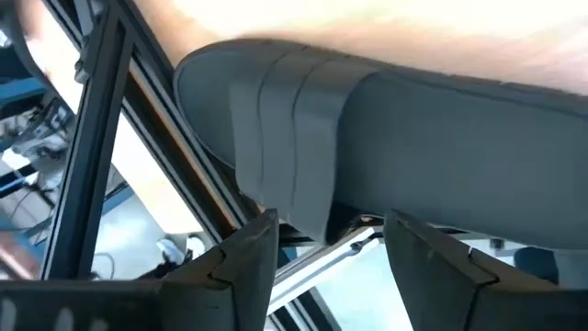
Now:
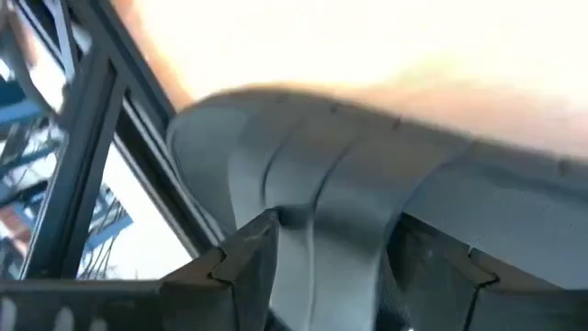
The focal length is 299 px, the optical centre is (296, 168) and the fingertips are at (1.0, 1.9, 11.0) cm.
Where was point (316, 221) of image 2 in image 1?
[295, 131]
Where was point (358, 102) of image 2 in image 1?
[317, 45]
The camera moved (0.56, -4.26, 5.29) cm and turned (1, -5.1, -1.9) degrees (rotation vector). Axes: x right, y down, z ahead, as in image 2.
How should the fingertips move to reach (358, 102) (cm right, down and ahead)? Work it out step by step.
Match in image 1: (317, 45)
Lens distortion: small
With the camera's turn undone = (317, 45) rotated by (-1, 5.1, 1.9) degrees = (348, 51)
Disparity in y = 51 - 102 = -51 px
Pixels from centre = 51 - 168 = -117 px
Depth = (focal length · move down - pixels from centre · move ahead) / disparity = (299 · (-4.26) - (-117) · 5.29) / (-51) = (-1273.74 - (-618.93)) / (-51) = -654.81 / (-51) = 12.8 cm
Right of the camera = (x - centre x) · depth / focal length = (358 - 296) · 12.8 / 299 = 2.7 cm
Down from the camera = (y - centre y) · depth / focal length = (102 - 168) · 12.8 / 299 = -2.8 cm
Offset = (right, down, depth) - fingertips = (2.7, -2.8, 12.8) - (1.0, 1.9, 11.0) = (1.7, -4.7, 1.8) cm
Would the fingertips close on that exact spot? no
